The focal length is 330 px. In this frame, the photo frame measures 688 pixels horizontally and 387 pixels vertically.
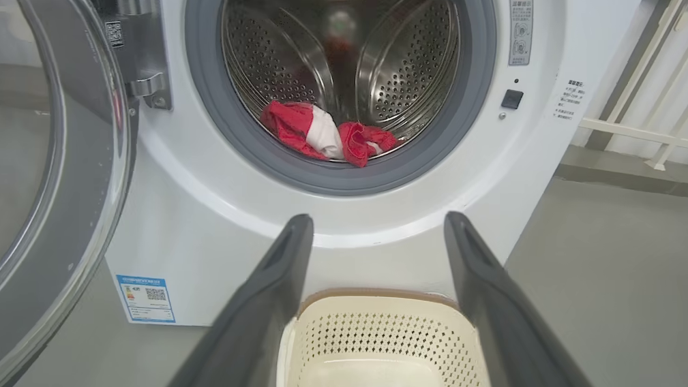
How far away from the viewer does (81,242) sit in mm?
252

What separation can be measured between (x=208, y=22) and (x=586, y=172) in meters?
1.63

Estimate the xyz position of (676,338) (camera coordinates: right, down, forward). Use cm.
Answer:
(81.4, 36.0, 71.2)

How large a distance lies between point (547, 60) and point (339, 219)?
1.109 feet

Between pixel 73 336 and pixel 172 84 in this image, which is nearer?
pixel 172 84

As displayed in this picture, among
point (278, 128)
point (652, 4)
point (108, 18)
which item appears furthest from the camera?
point (652, 4)

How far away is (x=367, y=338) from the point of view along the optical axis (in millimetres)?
588

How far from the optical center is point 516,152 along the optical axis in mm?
423

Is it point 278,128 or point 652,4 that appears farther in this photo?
point 652,4

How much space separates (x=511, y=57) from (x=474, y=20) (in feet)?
0.22

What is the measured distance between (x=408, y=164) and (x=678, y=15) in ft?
5.25

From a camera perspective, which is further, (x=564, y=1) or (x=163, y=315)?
(x=163, y=315)

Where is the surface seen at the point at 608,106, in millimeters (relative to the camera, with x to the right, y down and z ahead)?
(1271, -419, 1462)

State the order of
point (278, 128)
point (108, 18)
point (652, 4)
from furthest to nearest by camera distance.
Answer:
1. point (652, 4)
2. point (278, 128)
3. point (108, 18)

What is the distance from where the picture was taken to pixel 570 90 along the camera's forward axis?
37.4 cm

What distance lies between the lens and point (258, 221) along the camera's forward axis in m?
0.48

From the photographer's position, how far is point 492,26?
1.154ft

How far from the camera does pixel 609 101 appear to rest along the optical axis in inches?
57.10

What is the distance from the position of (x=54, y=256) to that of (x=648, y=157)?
2.30 meters

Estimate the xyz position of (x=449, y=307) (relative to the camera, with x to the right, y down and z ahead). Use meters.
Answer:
(0.176, 0.192, 0.539)

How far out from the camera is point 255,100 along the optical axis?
19.90 inches

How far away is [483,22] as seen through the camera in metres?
0.35

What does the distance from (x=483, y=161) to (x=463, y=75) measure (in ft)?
0.40
